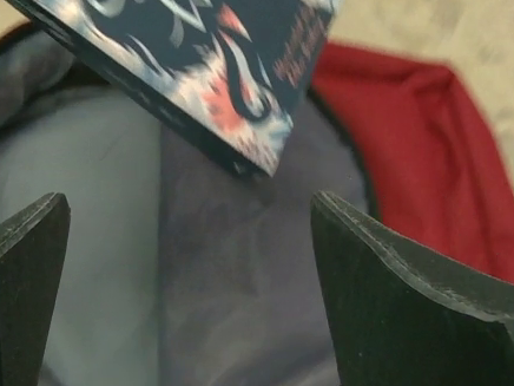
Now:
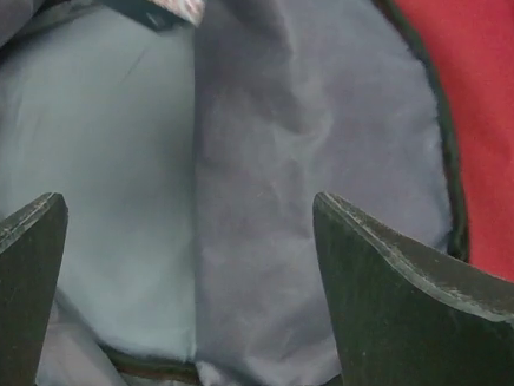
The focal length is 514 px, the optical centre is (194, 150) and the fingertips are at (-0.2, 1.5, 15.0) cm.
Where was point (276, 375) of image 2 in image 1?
out of view
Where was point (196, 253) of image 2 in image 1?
[160, 314]
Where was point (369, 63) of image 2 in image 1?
[308, 149]
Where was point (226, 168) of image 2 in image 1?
[187, 238]
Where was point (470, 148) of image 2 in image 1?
[392, 220]
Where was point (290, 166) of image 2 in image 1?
[241, 237]
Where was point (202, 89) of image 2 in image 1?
[166, 168]
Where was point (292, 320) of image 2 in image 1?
[245, 371]
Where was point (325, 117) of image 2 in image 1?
[271, 195]
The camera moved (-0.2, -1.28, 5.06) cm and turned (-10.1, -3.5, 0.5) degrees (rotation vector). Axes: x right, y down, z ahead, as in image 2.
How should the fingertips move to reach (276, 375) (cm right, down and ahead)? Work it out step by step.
Same point in image 1: out of view, so can't triangulate
Estimated depth ≈ 26.2 cm
Right of the camera = (x - centre x) * depth / focal length = (276 - 194) * 26.2 / 514 = 4.2 cm
Down from the camera = (y - centre y) * depth / focal length = (375 - 150) * 26.2 / 514 = 11.5 cm
Offset = (right, down, depth) - fingertips = (4.2, 11.5, 26.2) - (-0.2, 1.5, 15.0) = (4.4, 10.0, 11.2) cm
Between the fingers? no
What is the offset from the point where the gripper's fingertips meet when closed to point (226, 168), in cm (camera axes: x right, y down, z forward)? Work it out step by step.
Same point in image 1: (187, 238)
Lens distortion: small
Without the rotation = (187, 238) rotated by (10.1, 3.5, -0.5) degrees = (219, 146)
Shift in y = 146 - 168 = -22 px
Pixels from centre = 146 - 150 = -4 px
Depth = (focal length * move down - pixels from centre * move ahead) / shift = (514 * (-1.28) - (-4) * 5.06) / (-22) = (-657.92 - (-20.24)) / (-22) = -637.68 / (-22) = 29.0 cm
Right of the camera = (x - centre x) * depth / focal length = (226 - 194) * 29.0 / 514 = 1.8 cm
Down from the camera = (y - centre y) * depth / focal length = (168 - 150) * 29.0 / 514 = 1.0 cm
Offset = (right, down, depth) - fingertips = (1.8, 1.0, 29.0) - (-0.2, 1.5, 15.0) = (2.0, -0.5, 14.0) cm
Between the fingers? no
